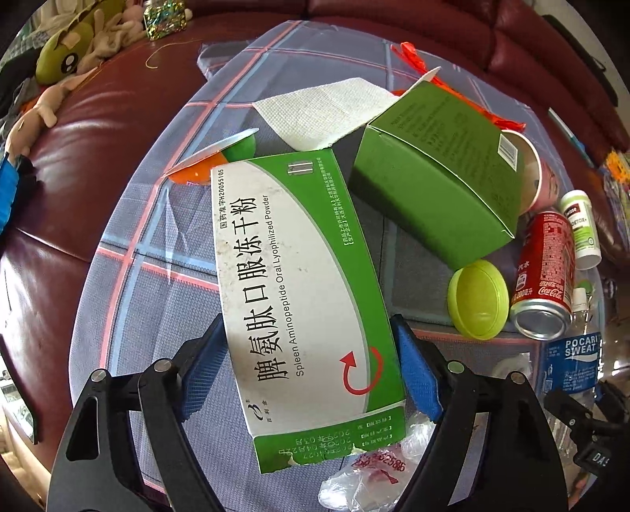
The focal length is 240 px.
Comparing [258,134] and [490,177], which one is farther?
[258,134]

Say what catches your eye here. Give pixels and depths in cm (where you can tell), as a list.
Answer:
- lime lid [478, 299]: 13.6 cm
- paper towel [327, 109]: 18.9 cm
- white-and-green medicine box [299, 283]: 10.0 cm
- green carton [429, 177]: 10.6 cm
- checked cloth [157, 283]: 13.1 cm
- dark red sofa [79, 137]

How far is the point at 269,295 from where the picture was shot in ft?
0.322

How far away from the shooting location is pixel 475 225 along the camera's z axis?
0.105m

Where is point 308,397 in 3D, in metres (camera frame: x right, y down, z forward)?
(0.001, 0.055, 0.084)

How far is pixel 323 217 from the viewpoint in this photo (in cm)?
11.0

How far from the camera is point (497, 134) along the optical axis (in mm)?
113

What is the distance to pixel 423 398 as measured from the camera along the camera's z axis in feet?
0.219

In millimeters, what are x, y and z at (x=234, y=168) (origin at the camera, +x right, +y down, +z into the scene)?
(-39, -47, 120)

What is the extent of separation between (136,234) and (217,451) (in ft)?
0.502

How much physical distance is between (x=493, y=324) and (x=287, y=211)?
6.19 inches

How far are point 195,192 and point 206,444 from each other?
16.6 cm

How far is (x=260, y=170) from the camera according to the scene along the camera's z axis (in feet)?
0.393

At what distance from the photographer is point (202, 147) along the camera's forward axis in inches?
6.67

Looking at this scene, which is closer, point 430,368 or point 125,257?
point 430,368

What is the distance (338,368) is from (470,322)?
104mm

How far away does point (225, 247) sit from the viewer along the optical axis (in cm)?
10.6

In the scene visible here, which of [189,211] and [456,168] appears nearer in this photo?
[456,168]
